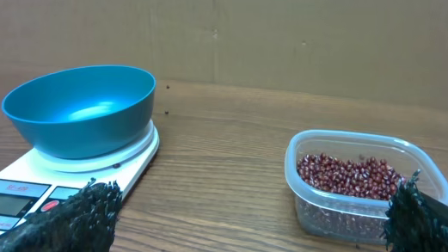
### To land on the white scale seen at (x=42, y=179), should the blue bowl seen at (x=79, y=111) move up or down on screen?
Down

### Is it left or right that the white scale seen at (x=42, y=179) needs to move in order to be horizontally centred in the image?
Right

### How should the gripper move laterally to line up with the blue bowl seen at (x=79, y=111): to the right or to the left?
Left

